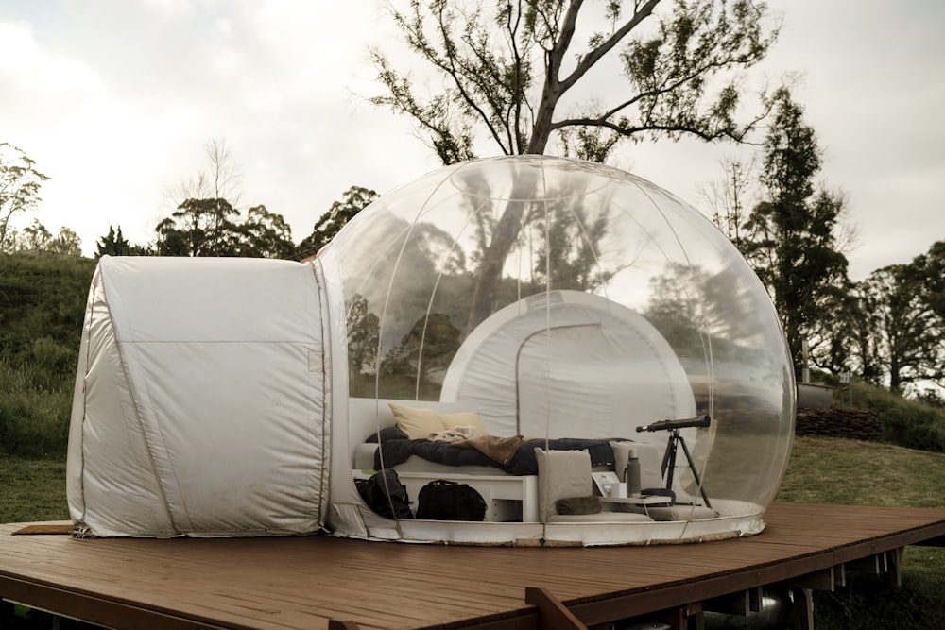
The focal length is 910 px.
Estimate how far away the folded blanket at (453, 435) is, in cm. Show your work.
Edge pixels: (427, 439), (485, 434)
Real size ≈ 38.5 cm
Apparent size = √((485 - 427)² + (439 - 434)²) = 58 px
Distance = focal length · real size / apparent size = 910 · 38.5 / 58 = 604.1 cm
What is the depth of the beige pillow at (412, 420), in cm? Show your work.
Edge pixels: (392, 417), (444, 426)
Real size ≈ 34.7 cm
Apparent size = √((444 - 392)² + (426 - 417)²) = 53 px
Distance = focal length · real size / apparent size = 910 · 34.7 / 53 = 595.8 cm
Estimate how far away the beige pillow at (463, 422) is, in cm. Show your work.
Edge pixels: (439, 414), (487, 433)
Real size ≈ 35.5 cm
Apparent size = √((487 - 439)² + (433 - 414)²) = 52 px
Distance = focal length · real size / apparent size = 910 · 35.5 / 52 = 621.2 cm
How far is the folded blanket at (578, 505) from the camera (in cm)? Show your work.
Edge pixels: (555, 508), (601, 504)
Real size ≈ 30.0 cm
Apparent size = √((601 - 555)² + (508 - 504)²) = 46 px
Distance = focal length · real size / apparent size = 910 · 30.0 / 46 = 593.5 cm
